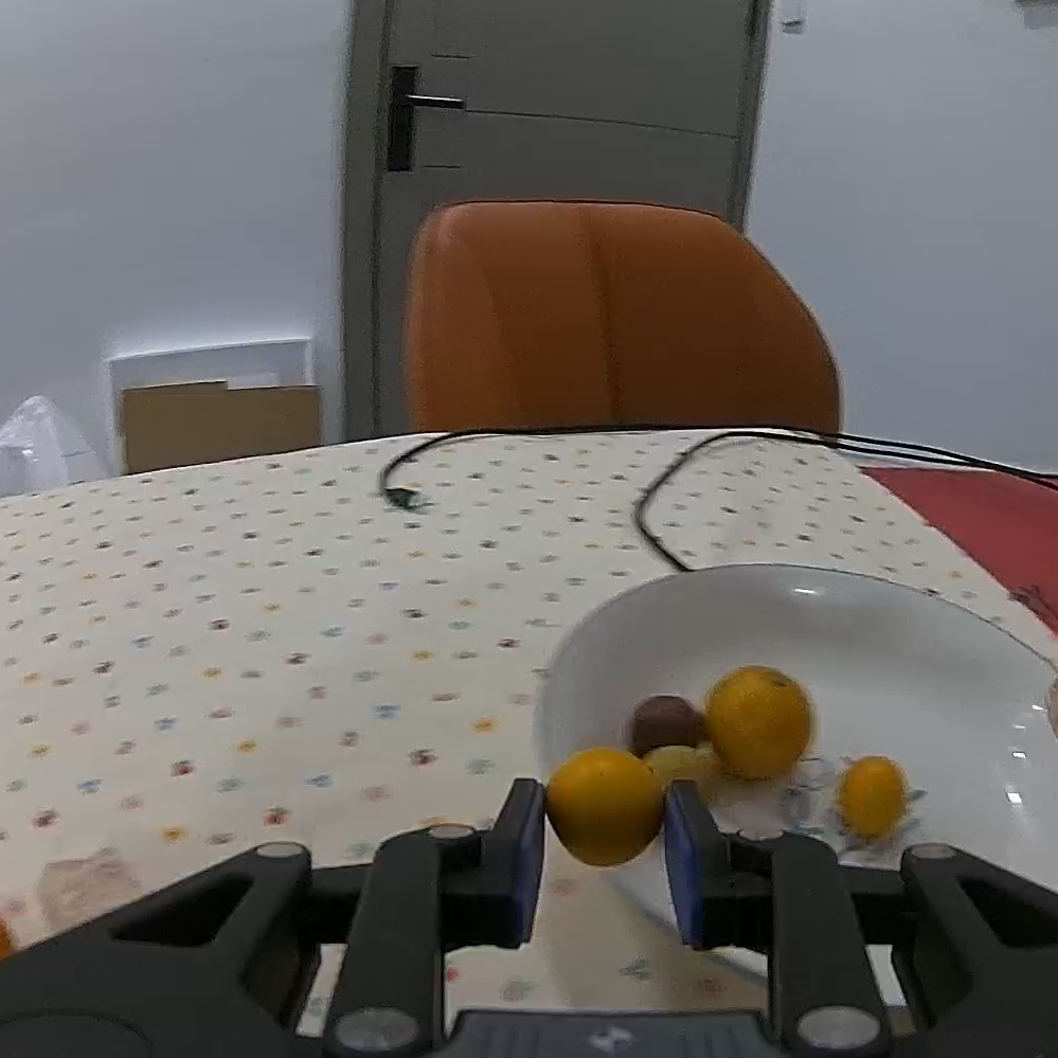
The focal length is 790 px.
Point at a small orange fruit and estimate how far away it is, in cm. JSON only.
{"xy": [605, 801], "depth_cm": 14.5}
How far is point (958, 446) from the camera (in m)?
1.141
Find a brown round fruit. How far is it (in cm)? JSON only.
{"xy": [666, 723], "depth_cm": 25.8}
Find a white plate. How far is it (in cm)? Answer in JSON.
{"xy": [841, 615], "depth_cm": 32.4}
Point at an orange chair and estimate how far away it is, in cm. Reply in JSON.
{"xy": [619, 319], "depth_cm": 71.8}
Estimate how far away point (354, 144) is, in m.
1.340
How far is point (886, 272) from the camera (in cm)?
124.3
